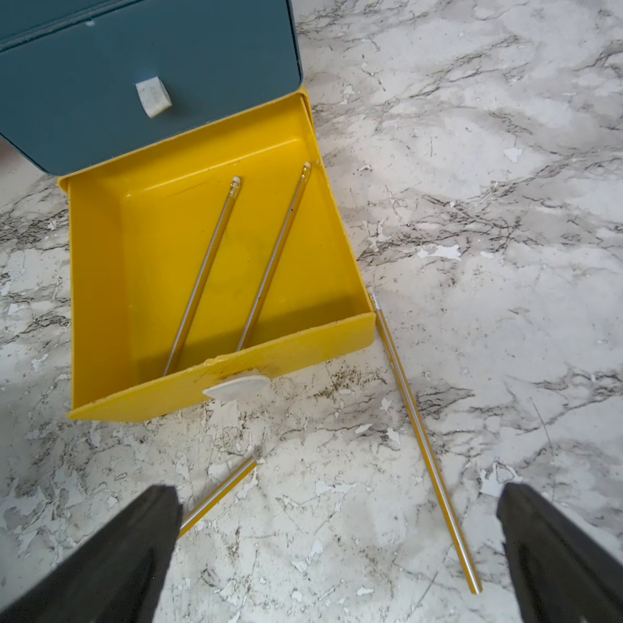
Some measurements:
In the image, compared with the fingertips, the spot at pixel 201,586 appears lower.
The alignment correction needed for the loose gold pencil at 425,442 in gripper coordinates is 6.2 centimeters right and 8.5 centimeters down.
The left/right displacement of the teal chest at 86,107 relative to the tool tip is 14.7 centimeters left.
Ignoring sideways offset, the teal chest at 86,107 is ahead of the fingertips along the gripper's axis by 17.4 centimeters.
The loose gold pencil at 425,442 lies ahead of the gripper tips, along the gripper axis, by 10.4 centimeters.
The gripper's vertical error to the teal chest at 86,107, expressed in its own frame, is 9.6 centimeters up.
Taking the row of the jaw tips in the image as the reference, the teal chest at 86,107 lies above it.
